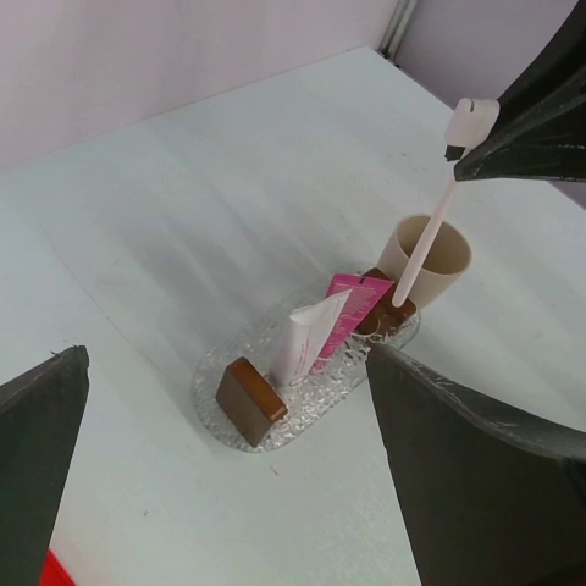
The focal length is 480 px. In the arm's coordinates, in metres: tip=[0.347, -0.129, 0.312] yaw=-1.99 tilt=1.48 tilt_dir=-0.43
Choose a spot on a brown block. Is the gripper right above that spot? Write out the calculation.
Brown block: pixel (248, 399)
Spot straight below the gripper: (186, 519)
Offset right in the picture ≈ 0.042 m
Offset up in the picture ≈ 0.078 m
Picture right, in the arm's axes = (cos(yaw), sin(yaw)) = (cos(-1.99), sin(-1.99)) = (-0.407, -0.913)
Picture up, in the arm's axes = (-sin(yaw), cos(yaw)) = (0.913, -0.407)
Move = offset right × picture right + offset up × picture up = 0.042 × (-0.407, -0.913) + 0.078 × (0.913, -0.407) = (0.054, -0.070) m
New position = tip + move = (0.347, -0.129) + (0.054, -0.070) = (0.401, -0.199) m
Distance to move = √(0.054² + (-0.070)²) = 0.088 m
Lined up (within 0.02 m)? 0.088 ≥ 0.02, so no
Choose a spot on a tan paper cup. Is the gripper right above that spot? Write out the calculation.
Tan paper cup: pixel (448, 259)
Spot straight below the gripper: (186, 519)
Offset right in the picture ≈ 0.247 m
Offset up in the picture ≈ 0.229 m
Picture right, in the arm's axes = (cos(yaw), sin(yaw)) = (cos(-1.99), sin(-1.99)) = (-0.407, -0.913)
Picture up, in the arm's axes = (-sin(yaw), cos(yaw)) = (0.913, -0.407)
Move = offset right × picture right + offset up × picture up = 0.247 × (-0.407, -0.913) + 0.229 × (0.913, -0.407) = (0.109, -0.319) m
New position = tip + move = (0.347, -0.129) + (0.109, -0.319) = (0.456, -0.448) m
Distance to move = √(0.109² + (-0.319)²) = 0.337 m
Lined up (within 0.02 m)? 0.337 ≥ 0.02, so no
